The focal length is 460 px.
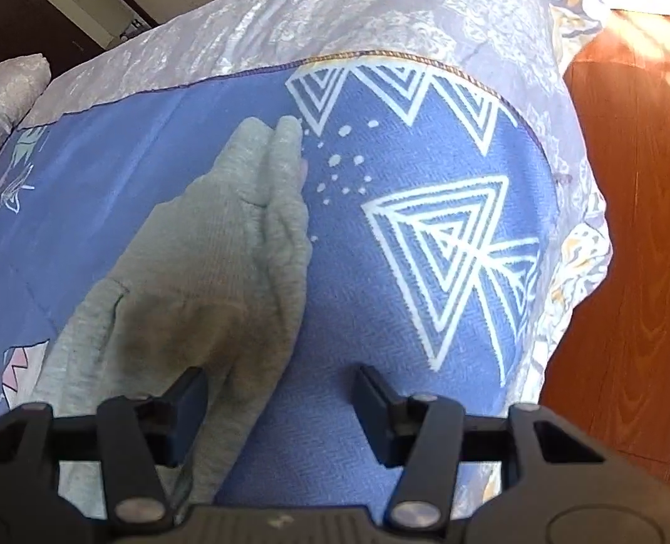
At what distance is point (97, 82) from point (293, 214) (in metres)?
0.512

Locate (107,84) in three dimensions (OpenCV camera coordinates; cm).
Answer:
(-27.9, -23.7, 50.3)

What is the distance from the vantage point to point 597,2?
12.56 inches

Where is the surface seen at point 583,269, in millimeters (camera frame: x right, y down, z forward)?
(190, -1, 321)

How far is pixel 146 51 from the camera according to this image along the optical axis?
0.480 metres

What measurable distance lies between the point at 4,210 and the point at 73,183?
0.242 m

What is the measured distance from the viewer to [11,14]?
171.3 centimetres

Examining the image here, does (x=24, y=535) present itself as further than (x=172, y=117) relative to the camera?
No

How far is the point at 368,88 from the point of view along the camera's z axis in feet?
0.705

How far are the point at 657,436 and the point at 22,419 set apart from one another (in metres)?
0.640

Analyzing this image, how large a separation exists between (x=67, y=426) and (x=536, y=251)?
0.662ft

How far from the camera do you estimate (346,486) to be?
5.92 inches

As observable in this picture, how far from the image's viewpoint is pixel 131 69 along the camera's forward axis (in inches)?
18.73

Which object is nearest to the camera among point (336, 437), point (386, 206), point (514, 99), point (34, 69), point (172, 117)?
point (336, 437)

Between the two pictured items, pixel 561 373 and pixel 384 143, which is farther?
pixel 561 373

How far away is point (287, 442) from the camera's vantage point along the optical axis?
0.160 metres

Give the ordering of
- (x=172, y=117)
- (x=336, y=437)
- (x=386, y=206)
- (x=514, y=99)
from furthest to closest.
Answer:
(x=172, y=117), (x=514, y=99), (x=386, y=206), (x=336, y=437)

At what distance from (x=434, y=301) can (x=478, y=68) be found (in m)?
0.125

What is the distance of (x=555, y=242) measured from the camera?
25.4 centimetres

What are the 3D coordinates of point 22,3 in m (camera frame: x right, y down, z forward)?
(-1.589, -1.431, 1.755)

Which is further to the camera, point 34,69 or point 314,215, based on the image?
point 34,69

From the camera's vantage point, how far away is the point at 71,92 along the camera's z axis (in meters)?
0.609

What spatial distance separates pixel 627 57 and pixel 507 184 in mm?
811
